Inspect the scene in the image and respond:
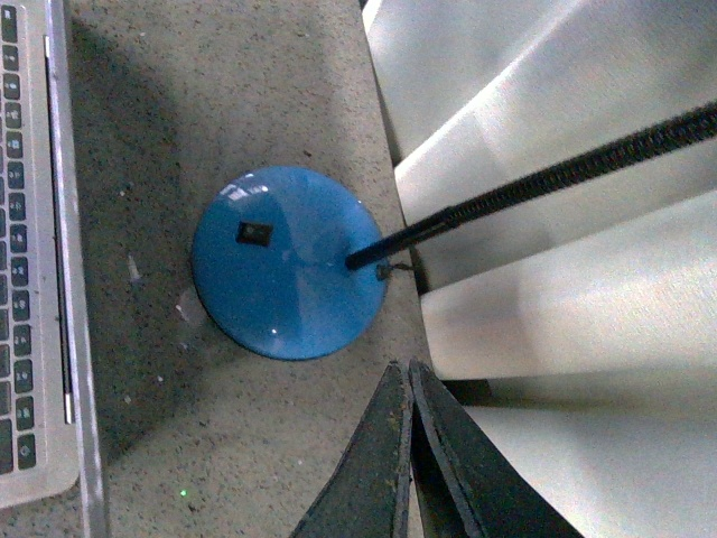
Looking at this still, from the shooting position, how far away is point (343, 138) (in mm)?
373

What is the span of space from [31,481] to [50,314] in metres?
0.086

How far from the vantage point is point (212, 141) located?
1.057ft

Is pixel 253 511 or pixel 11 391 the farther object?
pixel 253 511

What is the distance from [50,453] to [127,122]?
0.681ft

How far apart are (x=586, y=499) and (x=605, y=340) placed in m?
0.084

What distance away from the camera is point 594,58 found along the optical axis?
22.0cm

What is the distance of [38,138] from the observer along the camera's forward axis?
10.52 inches

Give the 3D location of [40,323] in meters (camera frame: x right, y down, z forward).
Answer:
(-0.176, 0.027, 0.244)

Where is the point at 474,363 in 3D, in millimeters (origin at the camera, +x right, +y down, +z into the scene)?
(82, 63, 317)

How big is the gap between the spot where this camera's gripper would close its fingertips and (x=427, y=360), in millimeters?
264

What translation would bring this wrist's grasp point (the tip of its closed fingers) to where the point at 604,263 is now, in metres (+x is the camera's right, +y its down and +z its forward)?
(0.113, -0.028, 0.117)

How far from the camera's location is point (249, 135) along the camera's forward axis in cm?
33.6

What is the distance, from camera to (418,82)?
40.4 cm

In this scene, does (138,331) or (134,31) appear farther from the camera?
(134,31)

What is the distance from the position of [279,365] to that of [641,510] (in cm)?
21.4

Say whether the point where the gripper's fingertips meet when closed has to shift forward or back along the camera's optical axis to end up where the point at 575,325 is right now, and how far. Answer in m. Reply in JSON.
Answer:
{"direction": "forward", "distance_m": 0.126}

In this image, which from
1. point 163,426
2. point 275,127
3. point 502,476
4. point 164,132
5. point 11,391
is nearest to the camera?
point 502,476

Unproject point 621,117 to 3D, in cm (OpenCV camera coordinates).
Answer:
(13.4, -8.0, 22.5)

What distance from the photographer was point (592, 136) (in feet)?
0.790

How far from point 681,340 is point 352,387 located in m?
0.203

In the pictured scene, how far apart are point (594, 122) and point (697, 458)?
0.168 meters

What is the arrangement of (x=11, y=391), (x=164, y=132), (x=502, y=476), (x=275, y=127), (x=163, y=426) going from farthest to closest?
(x=275, y=127)
(x=164, y=132)
(x=163, y=426)
(x=11, y=391)
(x=502, y=476)

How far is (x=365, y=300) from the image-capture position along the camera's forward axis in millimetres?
324

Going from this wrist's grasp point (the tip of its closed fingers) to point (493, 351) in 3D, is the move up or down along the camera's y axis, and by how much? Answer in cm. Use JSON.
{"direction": "down", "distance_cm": 2.8}

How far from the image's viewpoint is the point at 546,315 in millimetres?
241

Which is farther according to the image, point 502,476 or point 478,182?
point 478,182
